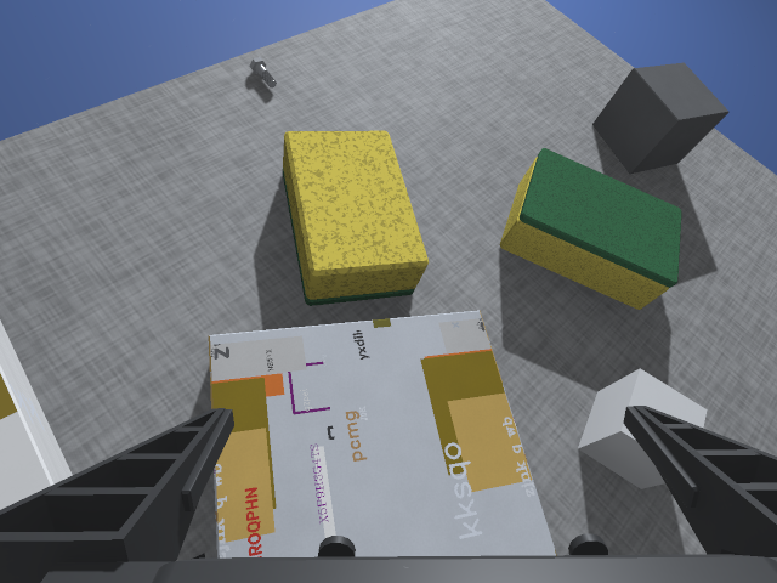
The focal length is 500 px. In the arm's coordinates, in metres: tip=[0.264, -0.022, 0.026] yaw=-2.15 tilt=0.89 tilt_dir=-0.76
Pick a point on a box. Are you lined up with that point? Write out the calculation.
Box: pixel (370, 442)
Spot straight below the gripper: (362, 480)
Error right in the picture ≈ 0.003 m
Error up in the picture ≈ 0.015 m
Picture right, in the arm's axes = (cos(yaw), sin(yaw)) = (cos(-2.15), sin(-2.15)) = (-0.547, -0.837)
Picture up, in the arm's axes = (-sin(yaw), cos(yaw)) = (0.837, -0.547)
Move = error right × picture right + error up × picture up = 0.003 × (-0.547, -0.837) + 0.015 × (0.837, -0.547) = (0.011, -0.011) m
Goal = tip + move = (0.264, -0.022) + (0.011, -0.011) = (0.275, -0.033) m
Length of the move = √(0.011² + (-0.011)²) = 0.016 m
Lined up (within 0.02 m)? 0.016 < 0.02, so yes
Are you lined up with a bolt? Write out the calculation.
Bolt: pixel (262, 72)
Spot straight below the gripper: (362, 480)
Error right in the picture ≈ -0.068 m
Error up in the picture ≈ 0.255 m
Picture right, in the arm's axes = (cos(yaw), sin(yaw)) = (cos(-2.15), sin(-2.15)) = (-0.547, -0.837)
Picture up, in the arm's axes = (-sin(yaw), cos(yaw)) = (0.837, -0.547)
Move = error right × picture right + error up × picture up = -0.068 × (-0.547, -0.837) + 0.255 × (0.837, -0.547) = (0.251, -0.083) m
Goal = tip + move = (0.264, -0.022) + (0.251, -0.083) = (0.515, -0.105) m
Length of the move = √(0.251² + (-0.083)²) = 0.264 m
Lined up (within 0.02 m)? 0.264 ≥ 0.02, so no
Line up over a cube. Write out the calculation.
Cube: pixel (658, 117)
Spot straight below the gripper: (362, 480)
Error right in the picture ≈ 0.196 m
Error up in the picture ≈ 0.234 m
Picture right, in the arm's axes = (cos(yaw), sin(yaw)) = (cos(-2.15), sin(-2.15)) = (-0.547, -0.837)
Picture up, in the arm's axes = (-sin(yaw), cos(yaw)) = (0.837, -0.547)
Move = error right × picture right + error up × picture up = 0.196 × (-0.547, -0.837) + 0.234 × (0.837, -0.547) = (0.089, -0.292) m
Goal = tip + move = (0.264, -0.022) + (0.089, -0.292) = (0.353, -0.314) m
Length of the move = √(0.089² + (-0.292)²) = 0.305 m
Lined up before the move (within 0.02 m)? 0.305 ≥ 0.02, so no
